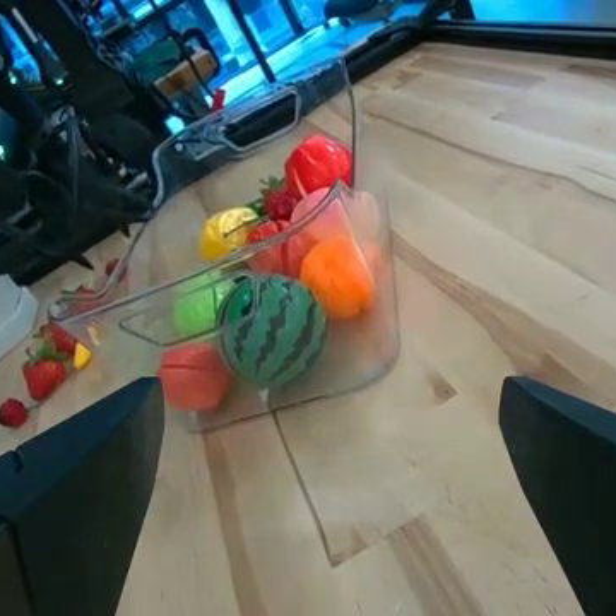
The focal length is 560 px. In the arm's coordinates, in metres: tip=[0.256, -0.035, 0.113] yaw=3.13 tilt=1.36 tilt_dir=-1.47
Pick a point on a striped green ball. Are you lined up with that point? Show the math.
Striped green ball: pixel (276, 322)
Where the gripper would land if lowered straight down: below the picture
Offset right in the picture: about -0.060 m
Offset up in the picture: about 0.154 m
Picture right, in the arm's axes = (cos(yaw), sin(yaw)) = (cos(3.13), sin(3.13)) = (-1.000, 0.012)
Picture up, in the arm's axes = (-sin(yaw), cos(yaw)) = (-0.012, -1.000)
Move = offset right * picture right + offset up * picture up = -0.060 * (-1.000, 0.012) + 0.154 * (-0.012, -1.000) = (0.058, -0.155) m
New position = tip + move = (0.256, -0.035) + (0.058, -0.155) = (0.314, -0.190) m
Distance to move = sqrt(0.058^2 + (-0.155)^2) = 0.165 m
Lined up (within 0.02 m)? 0.165 >= 0.02, so no
